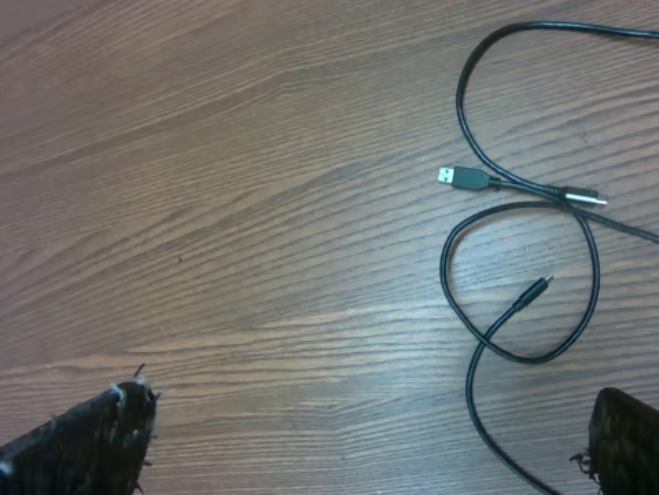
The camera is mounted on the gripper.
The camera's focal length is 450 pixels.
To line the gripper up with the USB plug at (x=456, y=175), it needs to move 2.4 inches right.
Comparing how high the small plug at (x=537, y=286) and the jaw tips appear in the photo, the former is higher.
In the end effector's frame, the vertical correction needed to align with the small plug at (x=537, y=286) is 3.6 inches down.
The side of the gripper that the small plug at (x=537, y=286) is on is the right.
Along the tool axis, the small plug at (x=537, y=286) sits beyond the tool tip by 8.4 inches.
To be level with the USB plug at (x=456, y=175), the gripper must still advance 10.4 inches.
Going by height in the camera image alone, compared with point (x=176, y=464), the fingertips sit higher.
